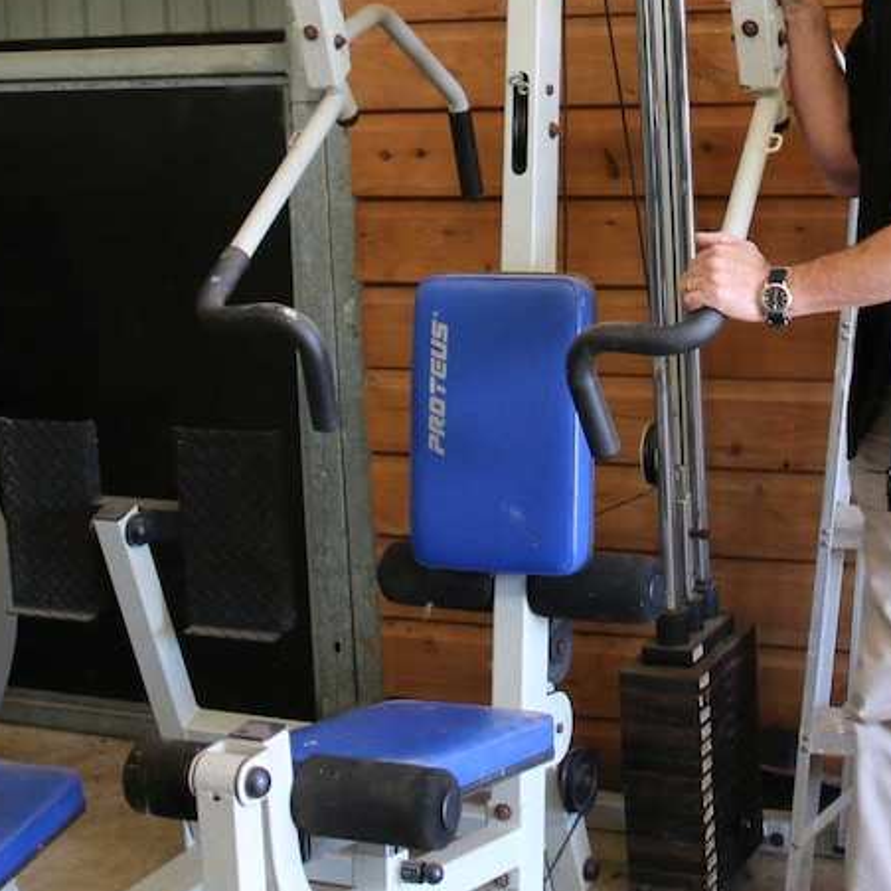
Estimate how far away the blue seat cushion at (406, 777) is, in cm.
248.8
